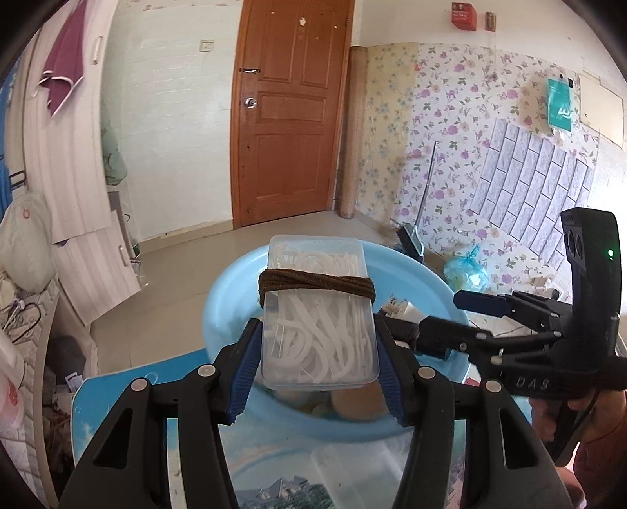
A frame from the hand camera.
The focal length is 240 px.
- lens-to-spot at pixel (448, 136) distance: 111.6 centimetres
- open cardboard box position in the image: not in view
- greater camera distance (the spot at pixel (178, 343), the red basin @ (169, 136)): not in frame
